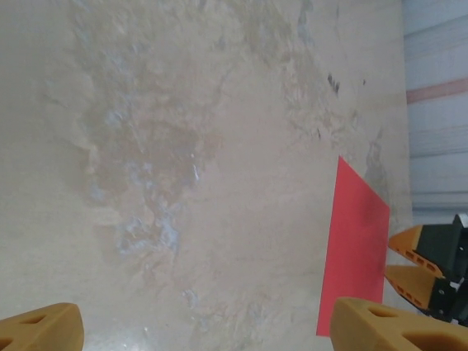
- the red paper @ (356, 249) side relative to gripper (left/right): Right
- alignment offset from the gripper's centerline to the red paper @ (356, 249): Right: 19 centimeters, down: 16 centimeters
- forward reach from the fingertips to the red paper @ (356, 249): 26 centimeters
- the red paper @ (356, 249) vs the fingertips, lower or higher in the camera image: Higher
